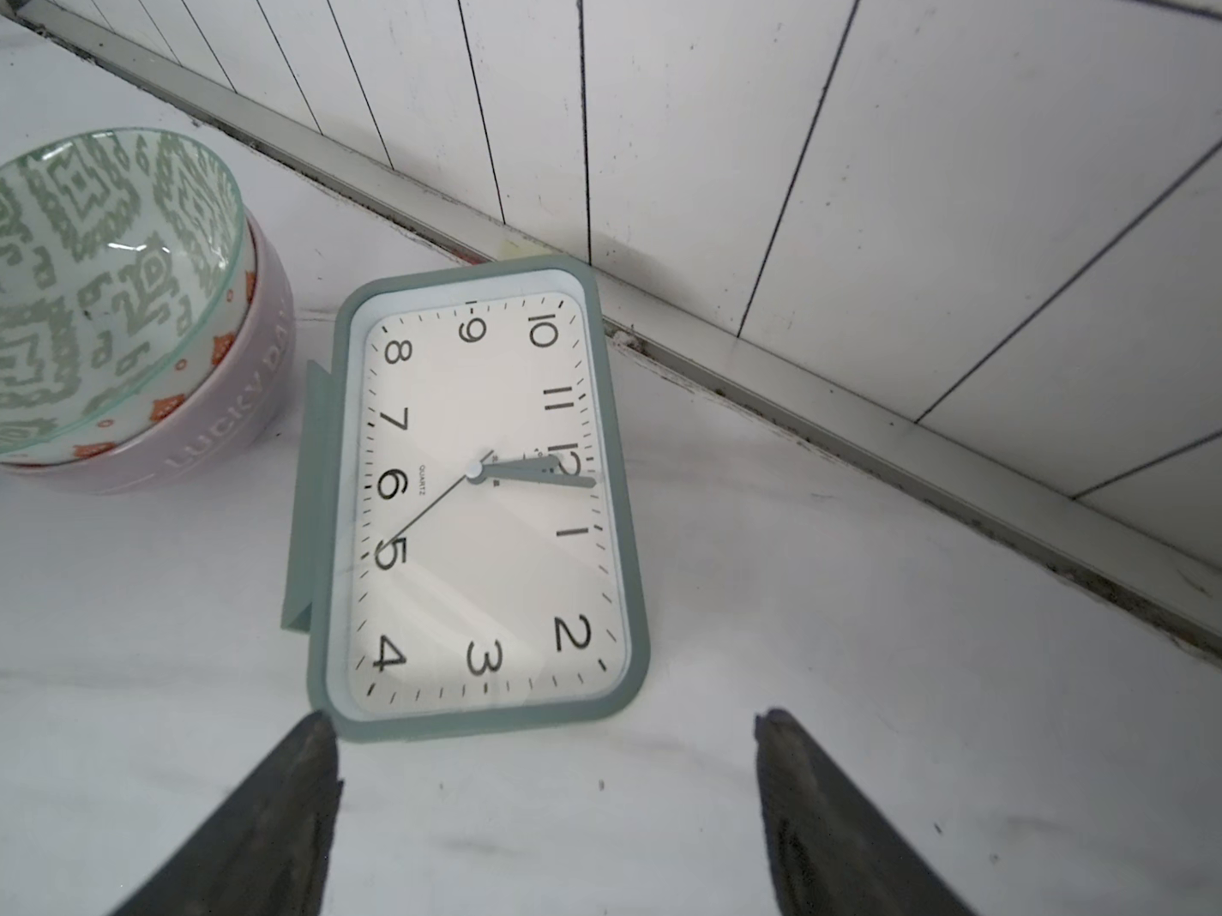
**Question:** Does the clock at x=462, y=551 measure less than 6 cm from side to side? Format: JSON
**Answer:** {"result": false}

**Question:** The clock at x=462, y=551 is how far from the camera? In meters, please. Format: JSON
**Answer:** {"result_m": 0.180}

